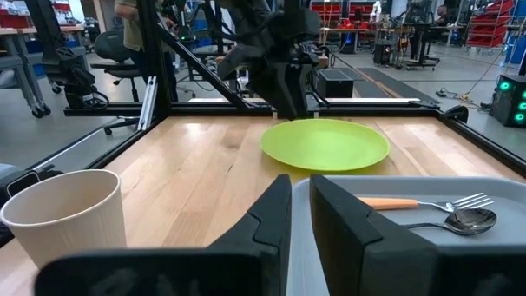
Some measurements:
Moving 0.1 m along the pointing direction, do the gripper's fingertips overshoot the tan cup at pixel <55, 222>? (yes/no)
Yes
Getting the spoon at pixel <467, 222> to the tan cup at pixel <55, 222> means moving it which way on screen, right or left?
Left
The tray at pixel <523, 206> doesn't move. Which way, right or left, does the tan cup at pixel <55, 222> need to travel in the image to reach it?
Right
